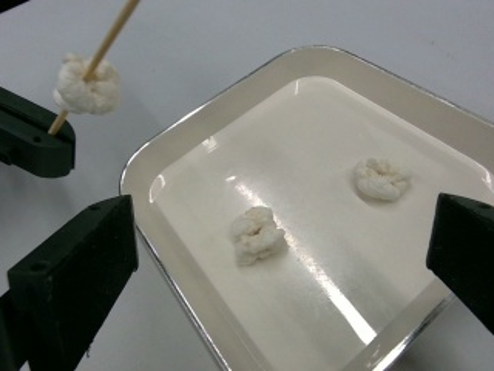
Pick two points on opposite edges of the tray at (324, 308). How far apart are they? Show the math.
Actual size ≈ 15.1 cm
Edge pixels: (184, 307), (477, 117)
Apparent size = √((477 - 184)² + (307 - 117)²) = 349 px
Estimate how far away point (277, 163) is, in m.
0.179
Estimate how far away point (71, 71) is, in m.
0.109
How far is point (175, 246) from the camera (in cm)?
16.2
